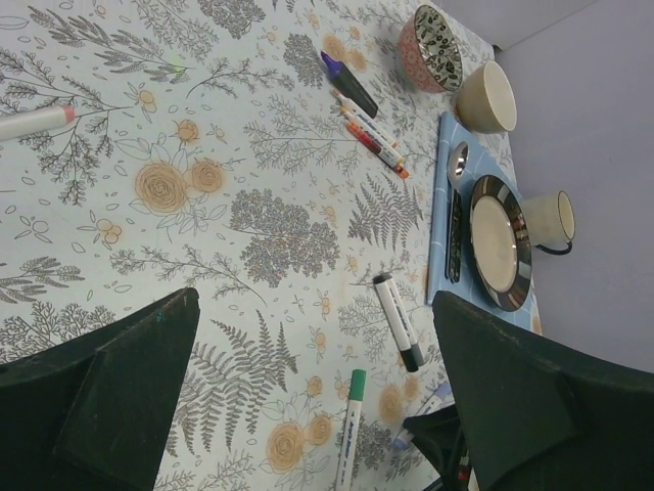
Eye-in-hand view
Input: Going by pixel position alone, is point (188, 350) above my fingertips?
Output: No.
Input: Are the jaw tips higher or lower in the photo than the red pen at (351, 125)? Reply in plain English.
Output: In the photo, the jaw tips appear lower than the red pen at (351, 125).
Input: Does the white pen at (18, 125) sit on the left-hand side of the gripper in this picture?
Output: yes
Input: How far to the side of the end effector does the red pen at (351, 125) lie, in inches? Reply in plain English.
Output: Centering the tool tip on the red pen at (351, 125) calls for a sideways translation of 1.4 inches to the right.
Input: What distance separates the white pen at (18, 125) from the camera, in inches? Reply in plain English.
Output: The white pen at (18, 125) lies at roughly 9.4 inches from the camera.
